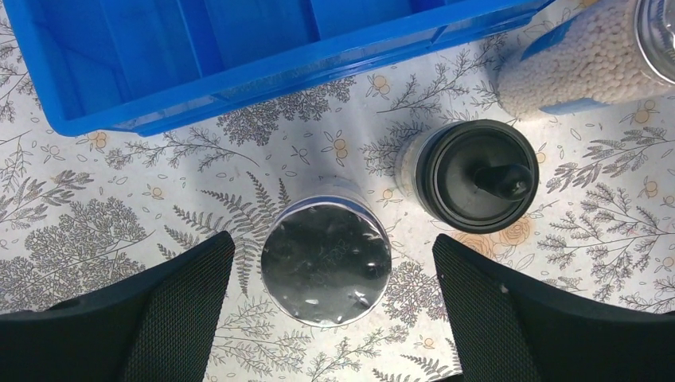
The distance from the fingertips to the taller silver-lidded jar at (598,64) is 0.160m.
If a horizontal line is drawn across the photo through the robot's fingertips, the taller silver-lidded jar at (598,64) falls above it.
